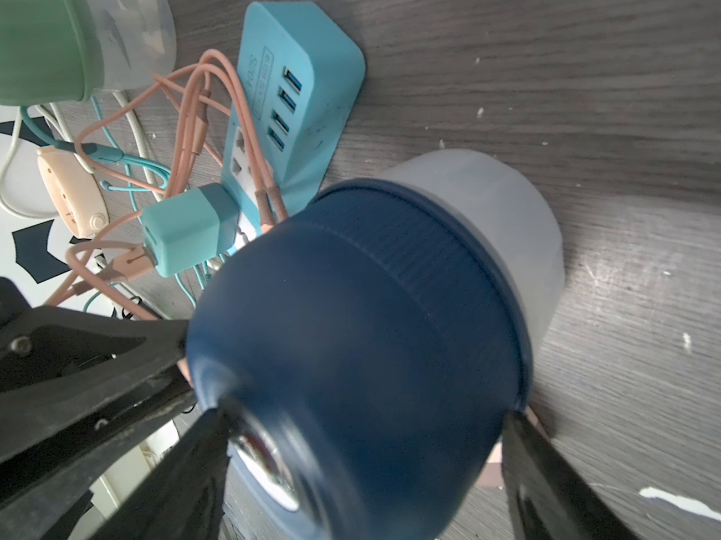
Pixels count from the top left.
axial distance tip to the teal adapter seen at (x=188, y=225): 11 centimetres
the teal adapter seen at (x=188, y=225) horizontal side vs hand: left
